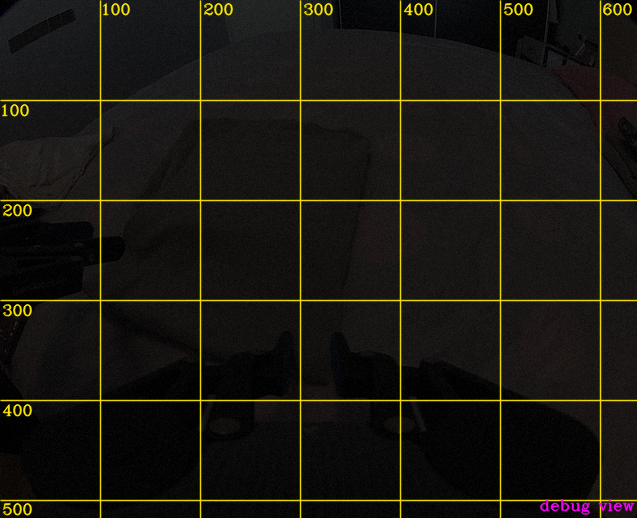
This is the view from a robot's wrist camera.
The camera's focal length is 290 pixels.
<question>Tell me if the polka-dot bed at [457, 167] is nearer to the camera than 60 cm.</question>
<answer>yes</answer>
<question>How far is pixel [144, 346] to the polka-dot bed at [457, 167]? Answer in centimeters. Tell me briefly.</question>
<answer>Best guess: 35.6 cm.</answer>
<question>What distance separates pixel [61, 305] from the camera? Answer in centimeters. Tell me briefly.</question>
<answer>22.2 cm.</answer>
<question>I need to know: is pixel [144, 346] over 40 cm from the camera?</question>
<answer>no</answer>
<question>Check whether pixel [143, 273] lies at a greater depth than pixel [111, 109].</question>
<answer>no</answer>
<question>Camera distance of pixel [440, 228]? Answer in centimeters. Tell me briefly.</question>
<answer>Maybe 24.1 cm.</answer>
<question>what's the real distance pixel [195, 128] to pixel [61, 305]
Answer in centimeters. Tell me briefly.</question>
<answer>Roughly 25.6 cm.</answer>
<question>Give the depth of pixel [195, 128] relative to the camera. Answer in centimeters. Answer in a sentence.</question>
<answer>I'd say 31.8 cm.</answer>
